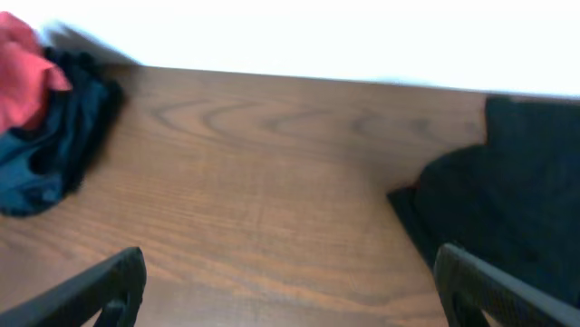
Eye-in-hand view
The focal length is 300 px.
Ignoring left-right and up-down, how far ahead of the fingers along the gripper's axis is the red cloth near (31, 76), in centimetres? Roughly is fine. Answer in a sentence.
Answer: The axial distance from the jaws to the red cloth near (31, 76) is 30 cm.
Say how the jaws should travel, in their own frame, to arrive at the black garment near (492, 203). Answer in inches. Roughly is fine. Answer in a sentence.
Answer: The TCP reaches the black garment near (492, 203) after a tool-frame translation of 10 in right, 5 in down and 10 in forward.
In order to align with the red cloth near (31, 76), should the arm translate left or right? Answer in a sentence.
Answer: From the hand's current position, the red cloth near (31, 76) is to the left.
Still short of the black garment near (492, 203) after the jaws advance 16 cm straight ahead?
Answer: Yes.
